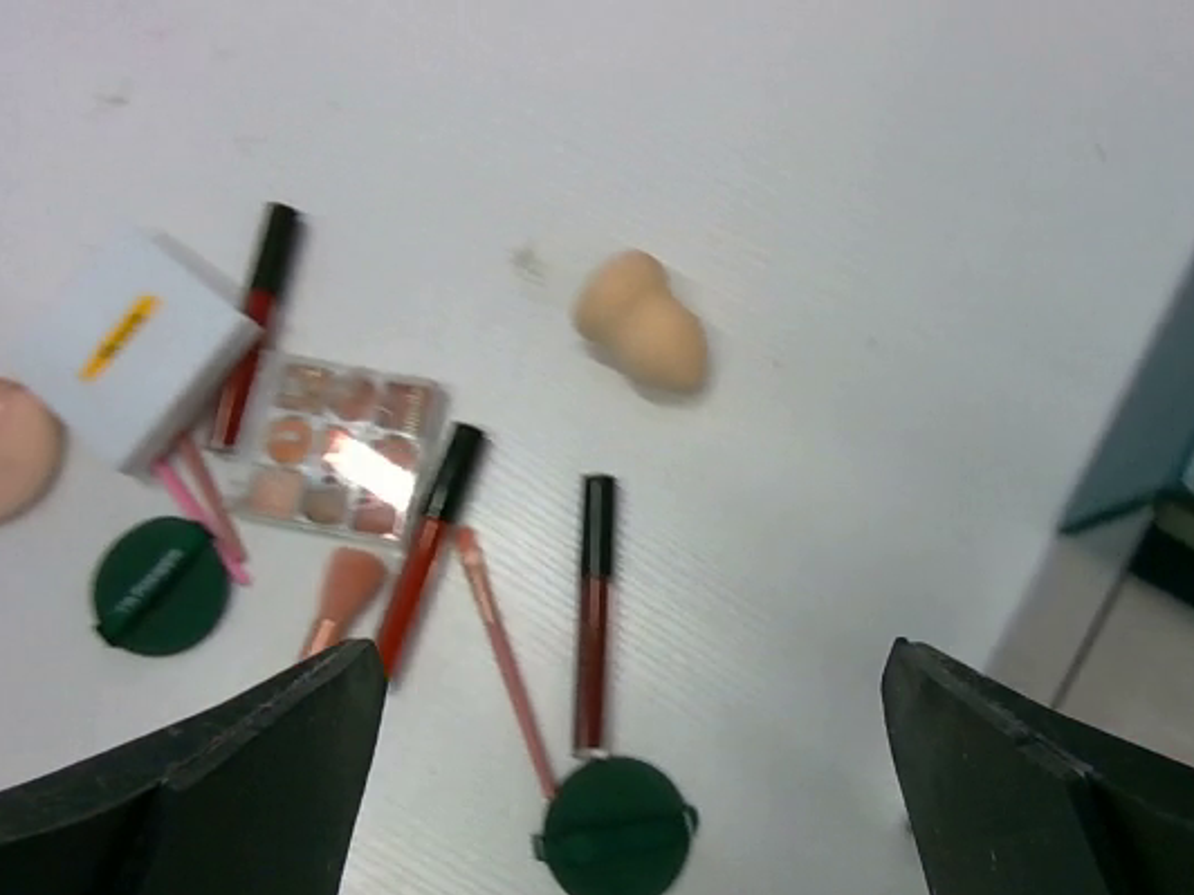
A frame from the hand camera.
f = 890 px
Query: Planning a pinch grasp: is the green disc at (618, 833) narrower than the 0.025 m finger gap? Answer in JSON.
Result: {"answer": false}
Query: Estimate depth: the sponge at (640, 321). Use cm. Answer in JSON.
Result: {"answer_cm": 31.8}
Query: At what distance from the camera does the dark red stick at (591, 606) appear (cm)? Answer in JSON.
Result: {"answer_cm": 32.1}
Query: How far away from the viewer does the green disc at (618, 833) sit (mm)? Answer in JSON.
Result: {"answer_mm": 311}
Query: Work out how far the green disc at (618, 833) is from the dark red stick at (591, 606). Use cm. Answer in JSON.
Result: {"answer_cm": 8.0}
